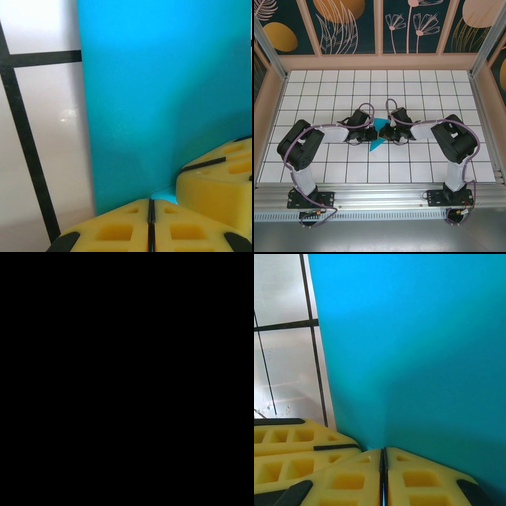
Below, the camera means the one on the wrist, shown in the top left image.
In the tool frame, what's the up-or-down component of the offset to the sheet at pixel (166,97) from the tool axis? Up 44 millimeters.
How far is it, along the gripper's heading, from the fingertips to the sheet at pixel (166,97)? Roughly 22 millimeters.
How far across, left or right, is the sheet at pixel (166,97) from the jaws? Right 6 millimeters.
